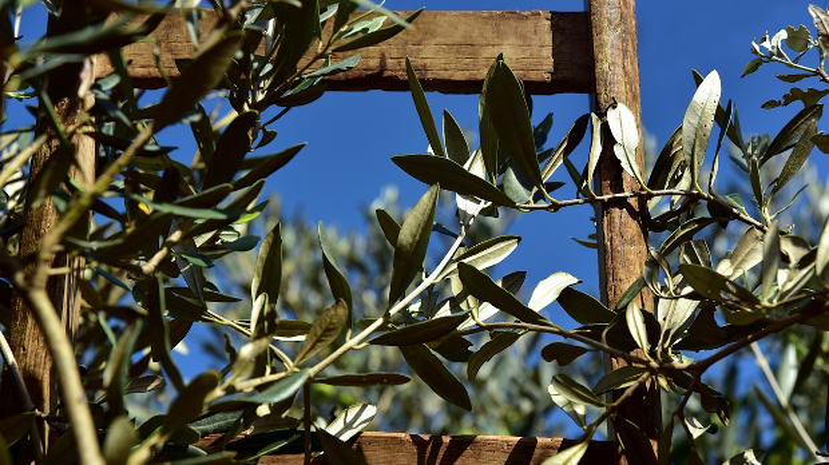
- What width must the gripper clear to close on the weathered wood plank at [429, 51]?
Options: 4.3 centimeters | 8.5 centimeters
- 4.3 centimeters
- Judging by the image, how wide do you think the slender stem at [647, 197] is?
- 0.3 centimeters
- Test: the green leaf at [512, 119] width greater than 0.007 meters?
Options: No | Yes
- Yes
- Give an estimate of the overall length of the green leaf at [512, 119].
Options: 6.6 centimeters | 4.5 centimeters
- 6.6 centimeters
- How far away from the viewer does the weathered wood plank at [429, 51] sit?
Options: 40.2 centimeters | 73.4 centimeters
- 73.4 centimeters
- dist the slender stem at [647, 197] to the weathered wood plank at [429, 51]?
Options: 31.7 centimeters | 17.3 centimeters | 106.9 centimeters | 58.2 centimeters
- 17.3 centimeters
